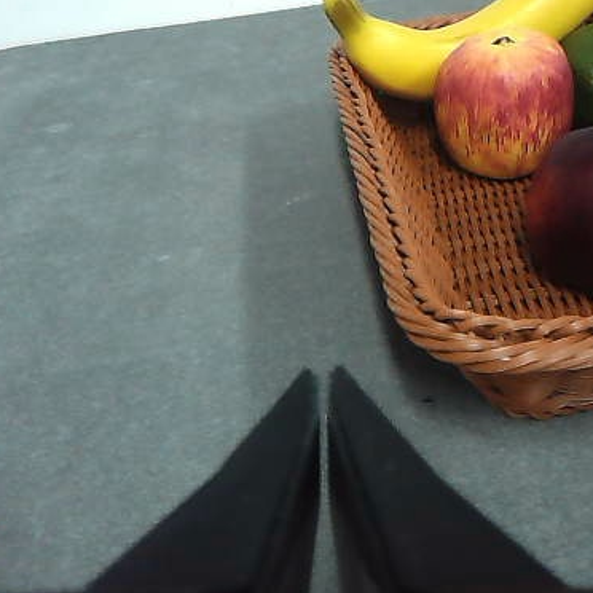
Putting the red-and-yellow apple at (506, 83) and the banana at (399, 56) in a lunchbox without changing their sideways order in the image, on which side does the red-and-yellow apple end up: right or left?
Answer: Right
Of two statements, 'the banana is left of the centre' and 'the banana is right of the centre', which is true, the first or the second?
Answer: The second
